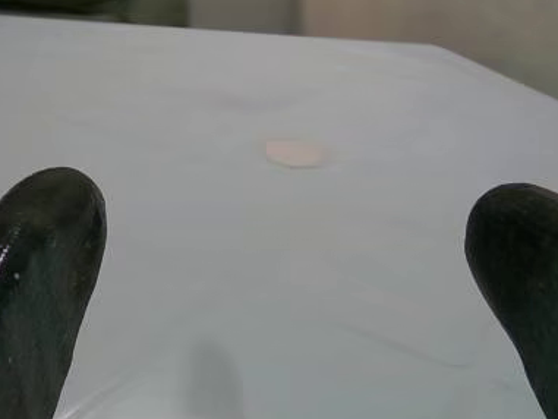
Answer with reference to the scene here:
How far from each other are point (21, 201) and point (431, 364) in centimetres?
22.4

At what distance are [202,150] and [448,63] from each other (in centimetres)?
49.7

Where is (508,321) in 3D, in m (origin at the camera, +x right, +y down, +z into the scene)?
(0.035, 0.017, 0.096)

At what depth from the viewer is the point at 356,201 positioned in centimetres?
39.5

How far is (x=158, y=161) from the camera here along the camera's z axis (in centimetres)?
40.1

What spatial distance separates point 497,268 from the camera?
3.83 inches

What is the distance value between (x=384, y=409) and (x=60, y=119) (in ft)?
1.049

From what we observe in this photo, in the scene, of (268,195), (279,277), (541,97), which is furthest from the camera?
(541,97)

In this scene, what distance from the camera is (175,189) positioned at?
1.219ft

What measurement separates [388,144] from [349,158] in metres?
0.054

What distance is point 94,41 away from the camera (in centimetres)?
83.1

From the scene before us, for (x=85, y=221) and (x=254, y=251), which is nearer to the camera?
(x=85, y=221)

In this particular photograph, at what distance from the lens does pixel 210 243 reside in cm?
32.4

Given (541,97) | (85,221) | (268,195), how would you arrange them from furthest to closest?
(541,97), (268,195), (85,221)

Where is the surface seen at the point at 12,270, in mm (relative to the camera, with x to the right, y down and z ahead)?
(-30, 7, 67)

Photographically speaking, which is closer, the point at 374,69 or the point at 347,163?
the point at 347,163

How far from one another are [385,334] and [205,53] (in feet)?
2.113

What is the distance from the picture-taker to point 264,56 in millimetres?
853

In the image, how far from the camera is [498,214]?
0.313ft

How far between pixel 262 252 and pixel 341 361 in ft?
0.274

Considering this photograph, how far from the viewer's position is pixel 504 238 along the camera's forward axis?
0.310 feet

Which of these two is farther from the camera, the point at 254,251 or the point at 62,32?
the point at 62,32

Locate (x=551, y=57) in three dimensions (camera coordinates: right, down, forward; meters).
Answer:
(0.424, -0.236, 0.929)
